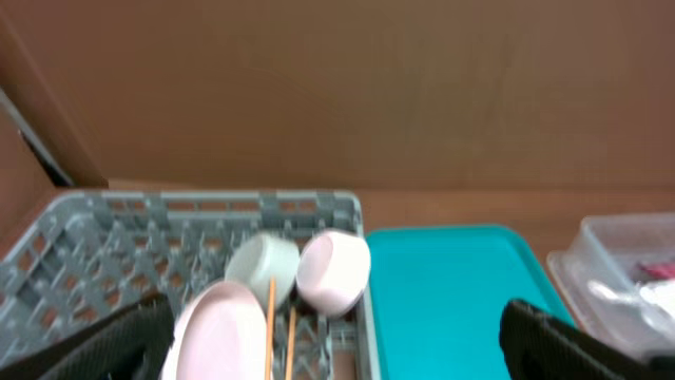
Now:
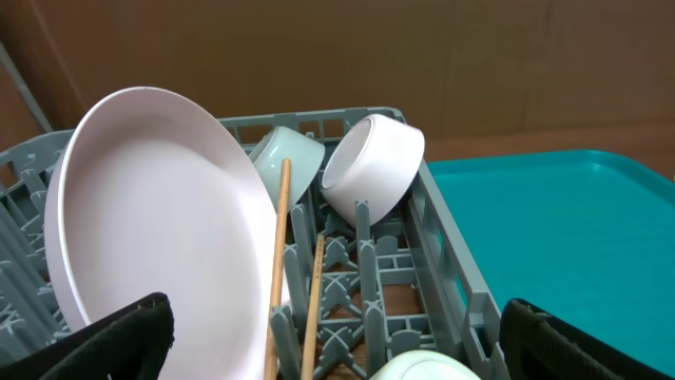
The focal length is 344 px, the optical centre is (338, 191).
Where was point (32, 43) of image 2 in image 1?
[26, 87]
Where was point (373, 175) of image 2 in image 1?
[332, 293]
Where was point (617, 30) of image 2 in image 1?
[538, 126]
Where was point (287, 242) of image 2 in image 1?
[272, 332]
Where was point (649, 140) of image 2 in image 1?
[546, 210]
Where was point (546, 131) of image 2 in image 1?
[477, 189]
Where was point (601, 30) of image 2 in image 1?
[527, 125]
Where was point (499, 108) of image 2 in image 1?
[442, 171]
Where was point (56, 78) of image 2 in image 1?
[50, 116]
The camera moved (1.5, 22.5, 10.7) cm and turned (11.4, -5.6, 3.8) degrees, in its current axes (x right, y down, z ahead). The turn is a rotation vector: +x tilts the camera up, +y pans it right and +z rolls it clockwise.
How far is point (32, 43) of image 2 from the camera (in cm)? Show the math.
In image 1: (26, 87)
Lens distortion: small
Without the rotation = (26, 87) rotated by (-11.4, 5.6, -3.8) degrees = (87, 181)
Shift in y = 181 - 43 = 138 px
Pixels from centre = 181 - 191 = -10 px
Depth = (focal length * move down - pixels from centre * move ahead) / shift = (344 * 22.5 - (-10) * 10.7) / 138 = (7740 - (-107)) / 138 = 7847 / 138 = 56.9 cm
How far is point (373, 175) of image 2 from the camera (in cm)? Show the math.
In image 1: (332, 293)
Lens distortion: small
Without the rotation = (332, 293) rotated by (-11.4, 5.6, -3.8) degrees = (377, 373)
Shift in y = 373 - 175 = 198 px
Pixels from centre = 373 - 191 = 182 px
Depth = (focal length * move down - pixels from centre * move ahead) / shift = (344 * 22.5 - 182 * 10.7) / 198 = (7740 - 1947.4) / 198 = 5792.6 / 198 = 29.3 cm
